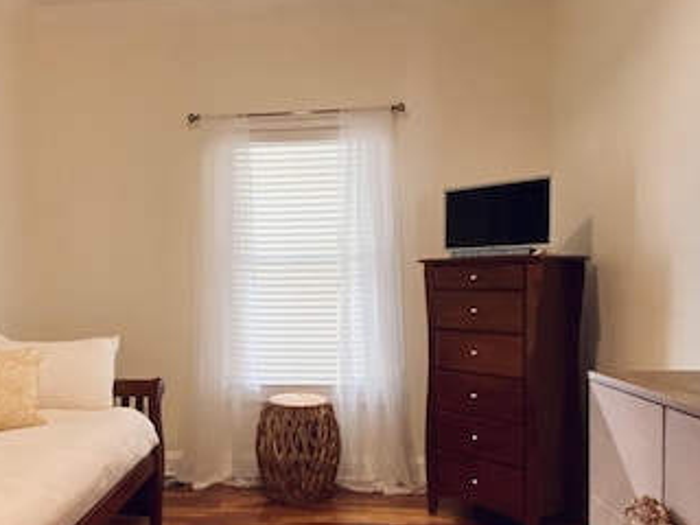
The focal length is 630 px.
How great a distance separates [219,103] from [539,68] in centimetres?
174

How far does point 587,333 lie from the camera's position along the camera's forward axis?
310 cm

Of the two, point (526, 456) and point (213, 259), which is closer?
point (526, 456)

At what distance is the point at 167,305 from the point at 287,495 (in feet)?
4.14

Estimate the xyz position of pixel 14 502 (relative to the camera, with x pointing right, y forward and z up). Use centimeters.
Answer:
(-88, 152, -63)

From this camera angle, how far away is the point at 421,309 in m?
3.57

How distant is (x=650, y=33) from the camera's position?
2.57 m

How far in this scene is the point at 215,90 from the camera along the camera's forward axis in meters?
3.58

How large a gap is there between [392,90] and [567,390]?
181cm

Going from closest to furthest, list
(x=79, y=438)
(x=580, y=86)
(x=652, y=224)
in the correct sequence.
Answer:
(x=79, y=438) → (x=652, y=224) → (x=580, y=86)

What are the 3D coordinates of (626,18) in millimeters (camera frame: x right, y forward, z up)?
(1073, 2768, 957)

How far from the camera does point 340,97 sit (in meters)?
3.59

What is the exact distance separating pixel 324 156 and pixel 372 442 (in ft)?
5.23

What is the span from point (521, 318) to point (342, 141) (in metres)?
1.41

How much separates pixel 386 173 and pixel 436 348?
39.8 inches

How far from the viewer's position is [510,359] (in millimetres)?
2794

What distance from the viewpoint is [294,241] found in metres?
3.54

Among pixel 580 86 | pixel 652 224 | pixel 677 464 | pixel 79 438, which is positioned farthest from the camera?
pixel 580 86

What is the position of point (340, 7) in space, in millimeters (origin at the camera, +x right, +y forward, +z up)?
(-81, 3611, 1389)

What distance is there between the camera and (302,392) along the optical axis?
11.5 ft

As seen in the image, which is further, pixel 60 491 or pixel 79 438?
pixel 79 438

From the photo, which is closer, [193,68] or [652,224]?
[652,224]

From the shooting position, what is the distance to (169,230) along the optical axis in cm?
355
